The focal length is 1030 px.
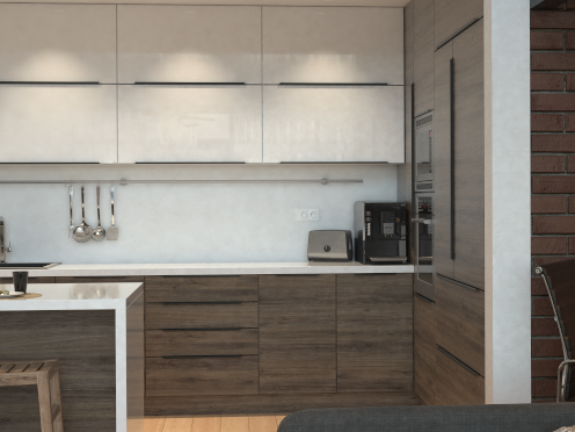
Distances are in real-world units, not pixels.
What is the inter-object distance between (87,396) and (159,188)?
2.35 meters

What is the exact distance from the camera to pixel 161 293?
589 cm

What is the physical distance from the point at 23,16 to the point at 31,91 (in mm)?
439

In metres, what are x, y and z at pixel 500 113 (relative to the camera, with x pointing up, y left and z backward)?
(0.42, -0.86, -4.14)

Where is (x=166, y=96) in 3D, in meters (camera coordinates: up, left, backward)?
(0.71, 0.72, -6.14)

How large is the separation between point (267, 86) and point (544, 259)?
251cm

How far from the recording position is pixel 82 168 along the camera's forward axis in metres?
6.43

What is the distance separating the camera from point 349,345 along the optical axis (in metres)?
5.95

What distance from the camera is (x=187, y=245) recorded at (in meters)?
6.47

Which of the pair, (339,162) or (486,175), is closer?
(486,175)

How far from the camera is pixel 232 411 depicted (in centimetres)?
596

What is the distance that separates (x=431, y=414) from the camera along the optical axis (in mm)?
2838

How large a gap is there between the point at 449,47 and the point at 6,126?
2706mm

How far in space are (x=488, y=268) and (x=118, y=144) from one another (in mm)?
2720

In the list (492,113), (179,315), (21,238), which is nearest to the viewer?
(492,113)

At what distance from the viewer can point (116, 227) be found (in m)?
6.45

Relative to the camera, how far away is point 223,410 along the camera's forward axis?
5.96m

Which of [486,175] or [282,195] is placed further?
[282,195]

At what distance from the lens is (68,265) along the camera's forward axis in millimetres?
6181

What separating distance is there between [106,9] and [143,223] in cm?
133

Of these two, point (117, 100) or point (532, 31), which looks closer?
point (532, 31)

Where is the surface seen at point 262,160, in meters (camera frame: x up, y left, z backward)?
(0.33, 0.15, -6.19)

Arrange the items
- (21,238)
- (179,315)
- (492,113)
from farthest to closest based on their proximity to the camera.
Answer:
(21,238), (179,315), (492,113)
